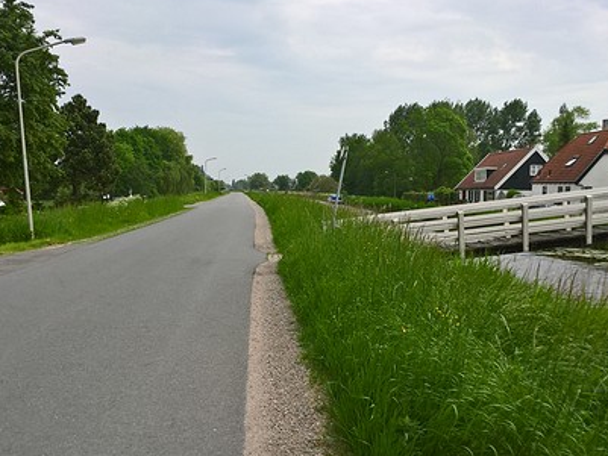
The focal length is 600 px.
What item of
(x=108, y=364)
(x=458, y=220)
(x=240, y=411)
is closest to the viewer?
(x=240, y=411)

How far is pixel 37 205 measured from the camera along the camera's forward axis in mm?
38485

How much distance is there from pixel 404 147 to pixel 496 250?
6438 centimetres

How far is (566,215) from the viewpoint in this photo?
1631cm

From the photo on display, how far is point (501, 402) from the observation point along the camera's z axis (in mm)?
3833

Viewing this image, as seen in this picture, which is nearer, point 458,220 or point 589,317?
point 589,317

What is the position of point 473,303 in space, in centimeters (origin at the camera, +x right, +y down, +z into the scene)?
(166, 75, 597)

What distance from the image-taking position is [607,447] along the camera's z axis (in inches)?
138

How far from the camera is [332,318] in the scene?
6.33m

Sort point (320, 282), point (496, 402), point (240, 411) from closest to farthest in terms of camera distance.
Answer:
point (496, 402)
point (240, 411)
point (320, 282)

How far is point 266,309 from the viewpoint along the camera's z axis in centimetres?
855

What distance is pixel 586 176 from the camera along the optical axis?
51348mm

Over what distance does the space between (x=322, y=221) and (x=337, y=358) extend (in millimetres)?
8466

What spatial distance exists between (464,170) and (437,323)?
2815 inches

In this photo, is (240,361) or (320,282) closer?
(240,361)

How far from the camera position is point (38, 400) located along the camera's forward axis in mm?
4694

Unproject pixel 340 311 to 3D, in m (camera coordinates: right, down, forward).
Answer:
(0.39, 0.90, 6.46)

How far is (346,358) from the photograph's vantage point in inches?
199

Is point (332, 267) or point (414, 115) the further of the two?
point (414, 115)

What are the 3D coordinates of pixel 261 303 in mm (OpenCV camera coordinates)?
(-647, 1150, 8988)

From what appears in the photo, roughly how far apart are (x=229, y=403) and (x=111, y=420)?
3.09 ft

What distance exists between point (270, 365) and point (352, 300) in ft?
4.29

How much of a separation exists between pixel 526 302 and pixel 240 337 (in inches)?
125
